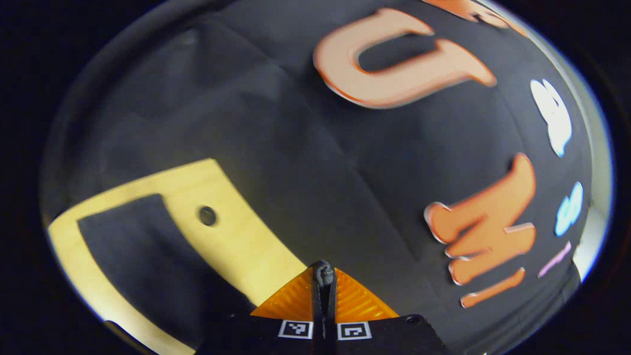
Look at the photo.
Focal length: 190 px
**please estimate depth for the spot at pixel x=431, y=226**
42.9 cm

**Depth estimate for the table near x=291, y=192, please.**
55.8 cm

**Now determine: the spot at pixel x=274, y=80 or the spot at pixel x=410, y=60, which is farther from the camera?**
The spot at pixel x=274, y=80

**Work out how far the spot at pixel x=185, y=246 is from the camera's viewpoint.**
33.5 cm

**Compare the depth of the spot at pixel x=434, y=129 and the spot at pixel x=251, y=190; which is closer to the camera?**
The spot at pixel x=434, y=129

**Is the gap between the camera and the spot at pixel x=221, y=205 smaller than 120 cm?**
Yes

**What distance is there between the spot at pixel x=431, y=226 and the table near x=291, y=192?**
41.5 cm

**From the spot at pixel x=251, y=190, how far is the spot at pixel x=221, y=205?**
11.8 cm

